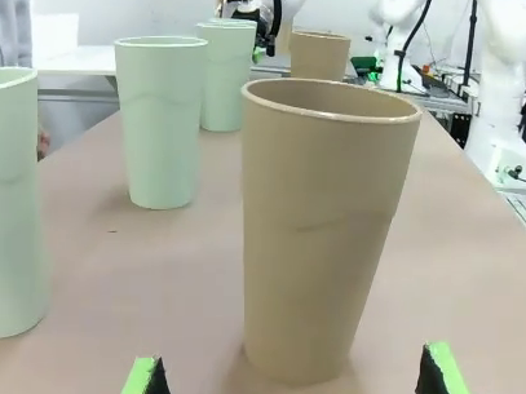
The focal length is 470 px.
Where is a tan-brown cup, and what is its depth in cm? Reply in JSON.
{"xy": [326, 145], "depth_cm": 18.6}
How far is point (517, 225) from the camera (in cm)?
47.6
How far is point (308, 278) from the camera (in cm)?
22.3
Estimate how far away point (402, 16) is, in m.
1.936
